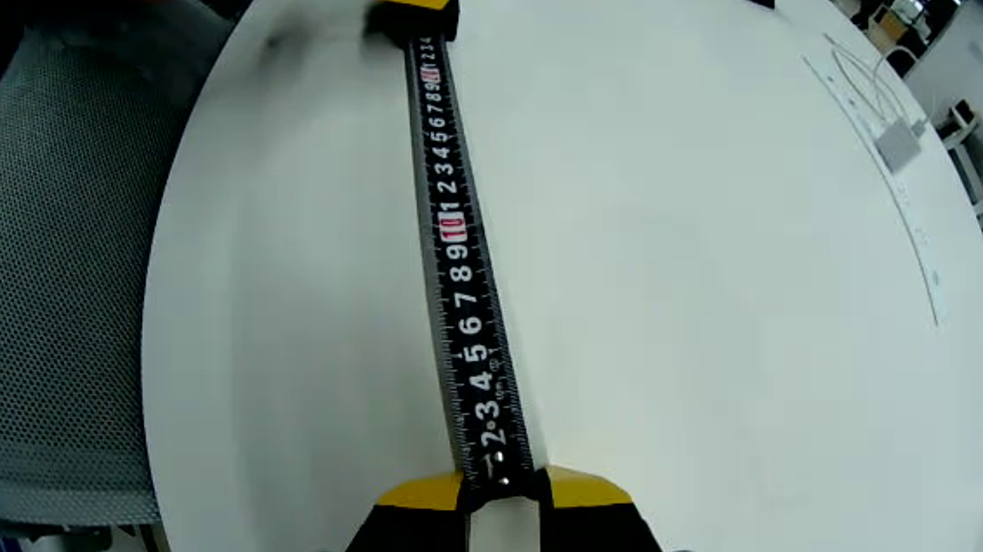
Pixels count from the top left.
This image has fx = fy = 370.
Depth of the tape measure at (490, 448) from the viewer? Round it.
11cm.
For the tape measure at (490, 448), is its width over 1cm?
Yes.
